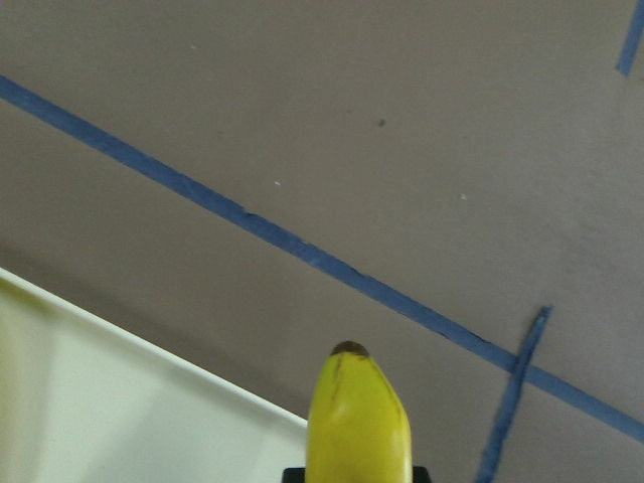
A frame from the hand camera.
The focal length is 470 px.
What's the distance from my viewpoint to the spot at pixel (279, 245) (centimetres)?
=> Close to 23.8 cm.
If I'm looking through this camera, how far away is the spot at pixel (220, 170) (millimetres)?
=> Estimated at 239 mm.
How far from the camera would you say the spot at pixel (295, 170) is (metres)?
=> 0.247 m.
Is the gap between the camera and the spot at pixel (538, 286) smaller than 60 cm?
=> yes
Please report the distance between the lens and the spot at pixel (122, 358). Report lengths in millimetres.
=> 211 mm from the camera.
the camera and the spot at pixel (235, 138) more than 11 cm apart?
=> yes
